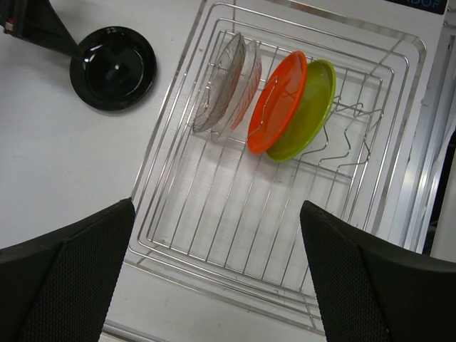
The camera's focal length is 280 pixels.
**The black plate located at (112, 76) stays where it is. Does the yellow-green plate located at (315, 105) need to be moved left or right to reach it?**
left

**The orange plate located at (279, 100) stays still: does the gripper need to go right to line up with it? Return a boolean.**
true

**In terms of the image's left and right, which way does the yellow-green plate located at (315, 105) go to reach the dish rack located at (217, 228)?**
left

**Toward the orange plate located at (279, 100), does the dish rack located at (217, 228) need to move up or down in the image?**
up

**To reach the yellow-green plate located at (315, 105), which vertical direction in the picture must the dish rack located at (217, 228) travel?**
up

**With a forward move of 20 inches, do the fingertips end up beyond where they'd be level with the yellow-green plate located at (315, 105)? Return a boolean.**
true

